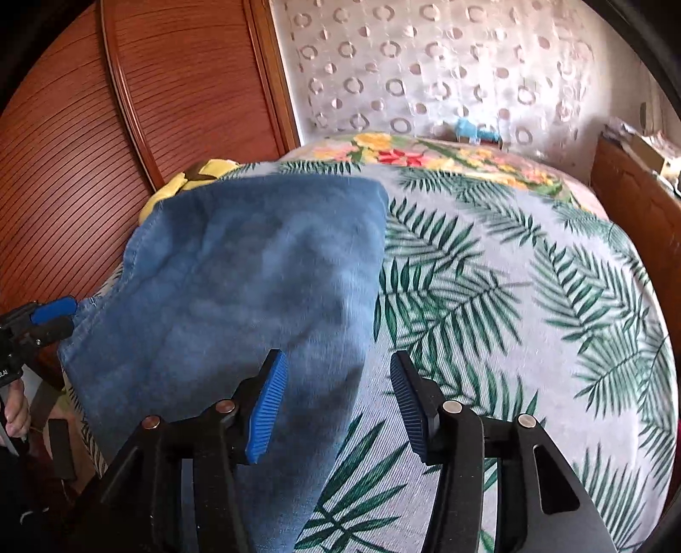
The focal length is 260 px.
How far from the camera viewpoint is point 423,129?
1.672 meters

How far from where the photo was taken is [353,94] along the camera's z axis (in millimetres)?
1629

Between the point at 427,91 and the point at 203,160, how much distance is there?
5.287 ft

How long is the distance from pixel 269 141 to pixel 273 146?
0.042m

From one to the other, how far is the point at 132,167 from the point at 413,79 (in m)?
1.832

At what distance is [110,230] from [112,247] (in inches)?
2.06

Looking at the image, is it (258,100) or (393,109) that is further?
(393,109)

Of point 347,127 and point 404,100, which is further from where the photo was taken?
point 347,127

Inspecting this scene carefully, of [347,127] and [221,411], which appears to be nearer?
[221,411]

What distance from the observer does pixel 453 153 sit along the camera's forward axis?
44.00 inches

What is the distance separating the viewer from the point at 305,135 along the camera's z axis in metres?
2.088

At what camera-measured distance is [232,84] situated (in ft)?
2.571

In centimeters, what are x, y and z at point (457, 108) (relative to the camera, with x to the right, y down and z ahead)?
(87.7, -136.8, 142.7)

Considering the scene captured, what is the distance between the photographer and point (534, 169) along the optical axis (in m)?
0.987

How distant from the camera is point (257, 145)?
1040mm

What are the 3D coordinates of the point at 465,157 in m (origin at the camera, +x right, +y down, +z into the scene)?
(0.641, -0.694, 1.076)

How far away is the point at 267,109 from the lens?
1.009m
